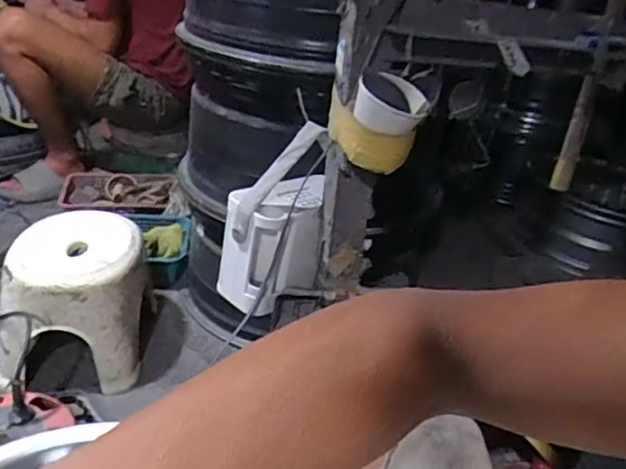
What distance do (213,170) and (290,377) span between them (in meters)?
0.825

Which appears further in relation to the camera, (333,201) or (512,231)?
(512,231)

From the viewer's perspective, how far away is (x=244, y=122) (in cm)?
93.8

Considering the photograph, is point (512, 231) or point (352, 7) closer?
point (352, 7)

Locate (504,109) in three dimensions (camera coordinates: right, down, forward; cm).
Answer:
(47.9, -31.2, 142.7)

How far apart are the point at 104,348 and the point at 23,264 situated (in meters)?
0.193

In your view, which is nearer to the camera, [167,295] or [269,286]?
[269,286]

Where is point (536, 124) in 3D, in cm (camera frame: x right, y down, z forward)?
(57.4, -28.2, 146.9)

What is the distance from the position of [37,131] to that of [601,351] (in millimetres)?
1570

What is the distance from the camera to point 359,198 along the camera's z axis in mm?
734

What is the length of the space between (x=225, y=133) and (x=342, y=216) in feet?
1.084

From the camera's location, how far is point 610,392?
232 millimetres

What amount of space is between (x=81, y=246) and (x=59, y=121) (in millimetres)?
649

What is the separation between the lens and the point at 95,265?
38.63 inches

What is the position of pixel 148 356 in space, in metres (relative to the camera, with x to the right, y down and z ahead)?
(-0.333, 0.247, 1.155)

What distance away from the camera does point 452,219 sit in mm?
1329

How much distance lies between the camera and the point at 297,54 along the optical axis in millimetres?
853

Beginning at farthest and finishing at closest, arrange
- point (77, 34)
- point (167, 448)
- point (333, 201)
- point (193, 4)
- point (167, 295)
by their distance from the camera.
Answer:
point (77, 34) > point (167, 295) > point (193, 4) > point (333, 201) > point (167, 448)

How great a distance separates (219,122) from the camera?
3.194ft

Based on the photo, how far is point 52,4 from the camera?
1.552 meters

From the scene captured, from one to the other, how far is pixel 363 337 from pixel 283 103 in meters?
0.698

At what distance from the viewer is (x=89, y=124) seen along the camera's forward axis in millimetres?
1757

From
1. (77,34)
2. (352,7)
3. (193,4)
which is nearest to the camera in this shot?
(352,7)
